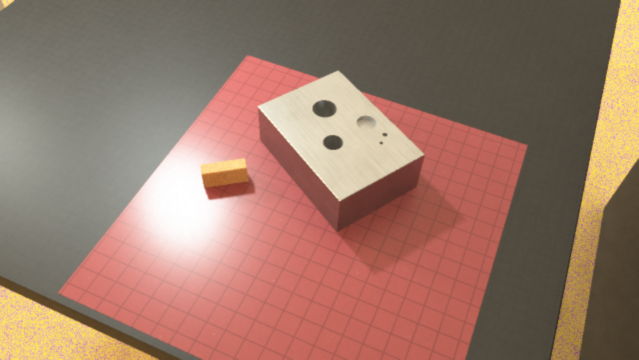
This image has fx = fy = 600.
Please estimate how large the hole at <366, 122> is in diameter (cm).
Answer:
2.4
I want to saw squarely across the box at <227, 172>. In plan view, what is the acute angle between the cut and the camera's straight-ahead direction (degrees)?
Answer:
12
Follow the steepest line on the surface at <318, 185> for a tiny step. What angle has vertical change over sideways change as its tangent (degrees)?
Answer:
90
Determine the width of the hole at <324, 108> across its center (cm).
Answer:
3.0
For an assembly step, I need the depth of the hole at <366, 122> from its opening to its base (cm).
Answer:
0.6
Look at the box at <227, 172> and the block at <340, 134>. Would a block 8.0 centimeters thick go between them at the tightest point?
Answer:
no
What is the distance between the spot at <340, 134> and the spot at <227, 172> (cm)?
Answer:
14.2
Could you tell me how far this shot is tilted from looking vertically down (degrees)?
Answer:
38
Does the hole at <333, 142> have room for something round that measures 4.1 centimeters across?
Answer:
no
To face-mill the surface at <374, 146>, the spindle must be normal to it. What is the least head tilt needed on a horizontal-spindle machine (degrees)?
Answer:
89
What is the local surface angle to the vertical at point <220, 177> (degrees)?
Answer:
1
